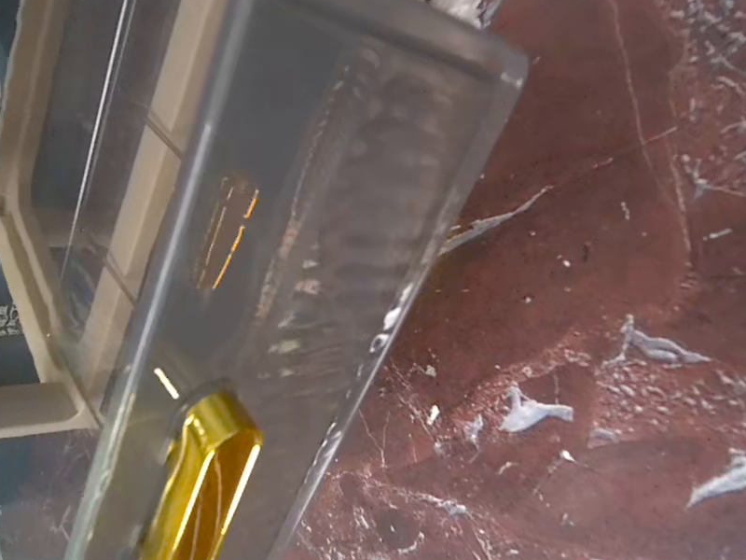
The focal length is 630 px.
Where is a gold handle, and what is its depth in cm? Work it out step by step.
Pixel: (196, 508)
Edge pixels: (160, 496), (230, 523)
Apparent span = √((230 - 160)² + (523 - 496)²) = 75 px
True span ≈ 1.4 cm
Depth = focal length × true span / apparent span = 630 × 1.4 / 75 = 11.8 cm
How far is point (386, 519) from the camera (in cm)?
25.1
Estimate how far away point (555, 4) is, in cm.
20.0
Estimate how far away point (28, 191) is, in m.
0.332
